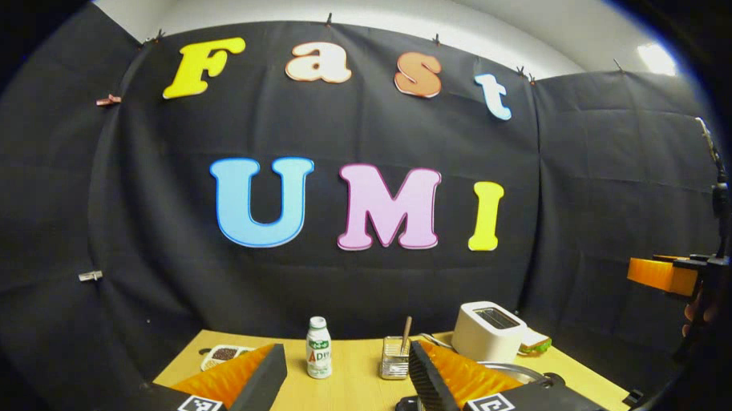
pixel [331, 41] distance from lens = 86 cm
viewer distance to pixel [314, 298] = 79 cm
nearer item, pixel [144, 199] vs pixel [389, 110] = Pixel [144, 199]
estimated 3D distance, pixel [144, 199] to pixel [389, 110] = 94 cm
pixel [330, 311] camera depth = 80 cm
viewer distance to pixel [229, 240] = 73 cm
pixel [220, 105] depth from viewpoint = 74 cm
